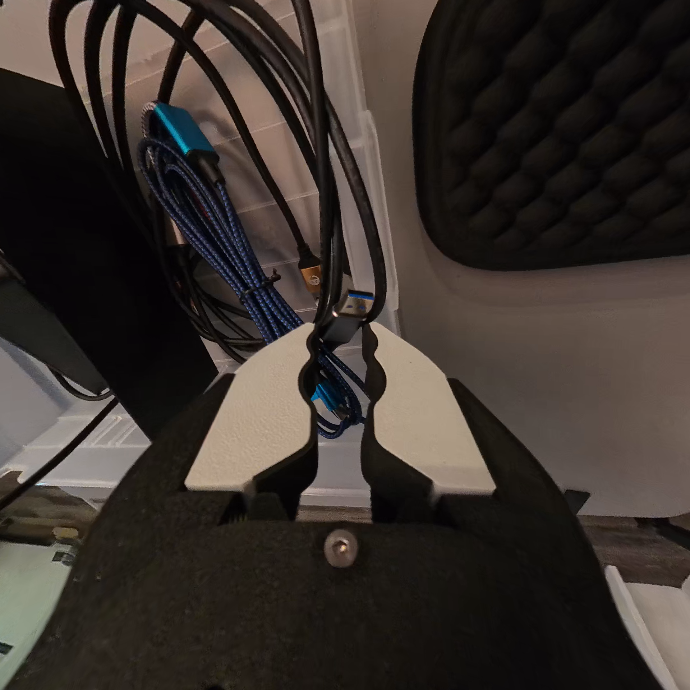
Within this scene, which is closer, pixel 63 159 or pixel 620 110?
pixel 620 110

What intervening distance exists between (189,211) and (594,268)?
21.7 cm

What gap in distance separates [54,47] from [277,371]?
0.145 meters

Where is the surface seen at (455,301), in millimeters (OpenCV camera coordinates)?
(70, -28, 183)

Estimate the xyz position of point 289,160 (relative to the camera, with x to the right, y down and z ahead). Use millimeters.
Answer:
(-30, -100, 156)

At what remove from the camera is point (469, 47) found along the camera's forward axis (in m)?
0.112

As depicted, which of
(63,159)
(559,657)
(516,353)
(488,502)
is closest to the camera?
(559,657)

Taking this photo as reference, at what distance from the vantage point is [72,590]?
4.7 centimetres

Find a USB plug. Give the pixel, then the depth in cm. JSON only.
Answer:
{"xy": [349, 313], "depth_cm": 12.4}

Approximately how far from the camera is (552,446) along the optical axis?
9.17 inches

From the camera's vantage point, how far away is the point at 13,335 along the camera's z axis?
0.438 feet

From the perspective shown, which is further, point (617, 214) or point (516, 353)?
point (516, 353)

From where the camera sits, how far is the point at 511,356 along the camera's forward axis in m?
0.197

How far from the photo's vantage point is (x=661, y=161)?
11.9 centimetres

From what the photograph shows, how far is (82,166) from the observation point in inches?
5.93

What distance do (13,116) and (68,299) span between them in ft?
0.260

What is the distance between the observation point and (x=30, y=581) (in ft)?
9.138

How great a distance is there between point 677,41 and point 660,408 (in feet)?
0.667
